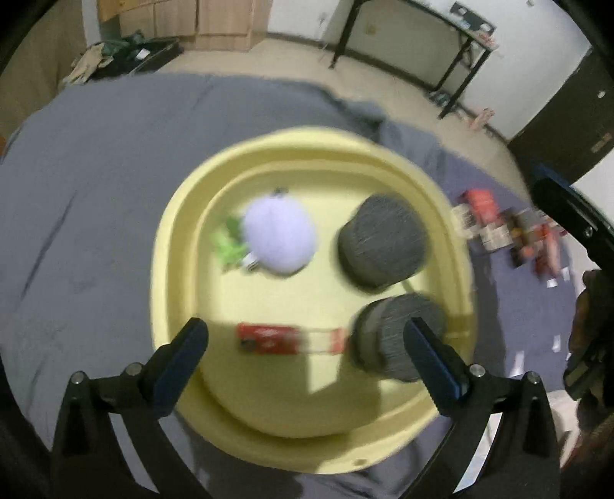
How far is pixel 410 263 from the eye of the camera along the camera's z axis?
16.5cm

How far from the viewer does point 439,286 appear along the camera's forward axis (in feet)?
0.623

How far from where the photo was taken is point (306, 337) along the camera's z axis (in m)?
0.173

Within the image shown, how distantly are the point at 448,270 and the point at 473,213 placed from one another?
4.42 inches

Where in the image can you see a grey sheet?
[96,184]

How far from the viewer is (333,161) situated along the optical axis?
0.649ft

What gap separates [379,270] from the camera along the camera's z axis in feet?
0.530

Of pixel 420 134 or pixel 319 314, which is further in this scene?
pixel 420 134

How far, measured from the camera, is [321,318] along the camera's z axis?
0.181m

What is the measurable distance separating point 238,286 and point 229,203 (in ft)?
0.226

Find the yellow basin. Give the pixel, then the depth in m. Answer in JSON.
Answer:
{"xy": [180, 246], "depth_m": 0.151}

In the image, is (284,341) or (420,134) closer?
(284,341)

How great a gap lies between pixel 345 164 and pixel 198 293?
0.540ft

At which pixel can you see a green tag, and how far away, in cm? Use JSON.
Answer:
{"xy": [230, 246], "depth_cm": 17.7}

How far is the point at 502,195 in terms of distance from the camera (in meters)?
0.309

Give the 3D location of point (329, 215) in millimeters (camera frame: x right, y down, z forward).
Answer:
(21, -38, 208)

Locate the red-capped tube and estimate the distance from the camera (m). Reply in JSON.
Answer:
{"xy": [288, 340], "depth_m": 0.167}

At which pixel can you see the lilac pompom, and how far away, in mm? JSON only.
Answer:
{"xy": [280, 238], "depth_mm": 175}

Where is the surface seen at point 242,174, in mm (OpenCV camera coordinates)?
(-52, -69, 182)

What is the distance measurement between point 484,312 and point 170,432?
0.355 meters

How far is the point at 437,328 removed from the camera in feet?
0.498

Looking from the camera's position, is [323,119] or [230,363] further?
[323,119]
